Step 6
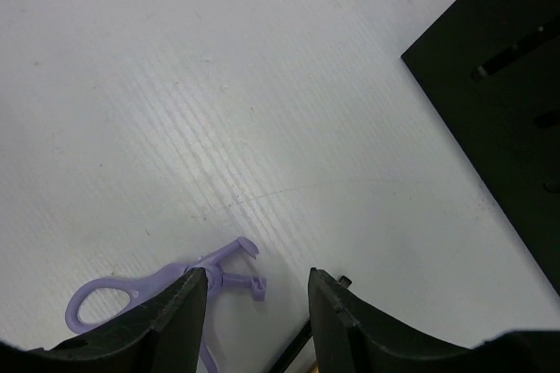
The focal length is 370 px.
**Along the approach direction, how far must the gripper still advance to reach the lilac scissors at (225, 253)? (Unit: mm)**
About 30 mm

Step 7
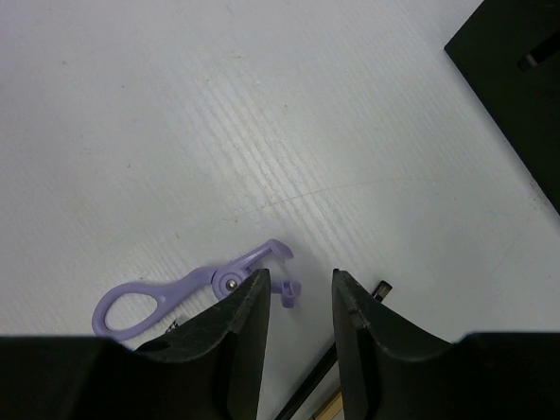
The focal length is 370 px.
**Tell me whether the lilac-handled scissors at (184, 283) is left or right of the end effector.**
Left

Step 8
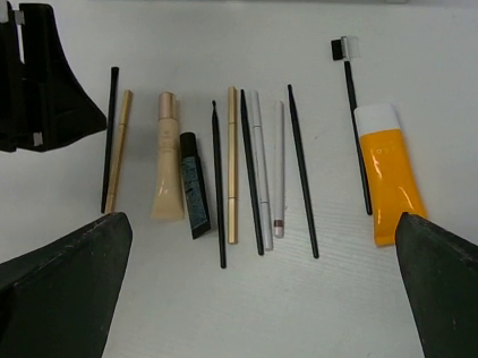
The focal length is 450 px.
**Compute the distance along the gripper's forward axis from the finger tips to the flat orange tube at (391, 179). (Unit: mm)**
About 139 mm

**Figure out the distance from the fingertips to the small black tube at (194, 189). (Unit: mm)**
About 249 mm

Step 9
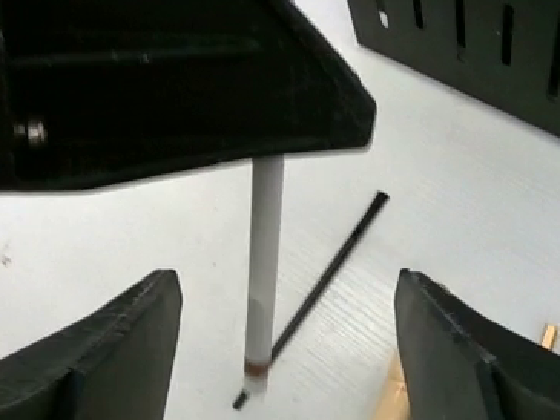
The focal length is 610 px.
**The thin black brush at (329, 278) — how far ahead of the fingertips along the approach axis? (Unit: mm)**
About 128 mm

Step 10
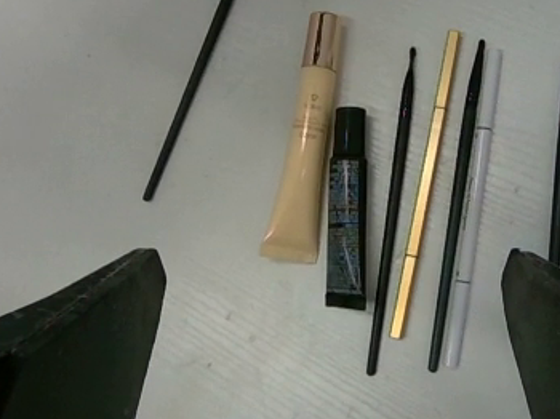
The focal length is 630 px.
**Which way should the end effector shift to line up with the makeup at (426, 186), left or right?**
Right

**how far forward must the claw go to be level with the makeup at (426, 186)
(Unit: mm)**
About 113 mm

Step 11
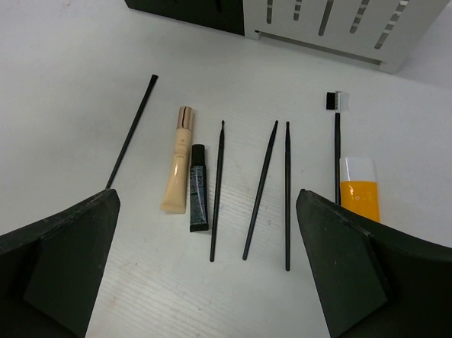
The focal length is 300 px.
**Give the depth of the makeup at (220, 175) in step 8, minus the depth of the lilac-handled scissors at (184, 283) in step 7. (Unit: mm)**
228 mm

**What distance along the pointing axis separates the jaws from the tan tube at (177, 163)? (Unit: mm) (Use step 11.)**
About 133 mm

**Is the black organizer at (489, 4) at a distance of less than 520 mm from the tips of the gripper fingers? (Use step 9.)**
Yes

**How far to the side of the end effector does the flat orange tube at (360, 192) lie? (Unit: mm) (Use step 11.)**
154 mm to the right

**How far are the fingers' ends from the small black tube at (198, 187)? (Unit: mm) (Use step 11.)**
About 178 mm

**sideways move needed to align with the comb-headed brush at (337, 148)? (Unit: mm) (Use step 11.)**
144 mm to the right

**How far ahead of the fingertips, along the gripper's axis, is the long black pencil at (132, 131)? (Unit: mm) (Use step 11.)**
About 187 mm

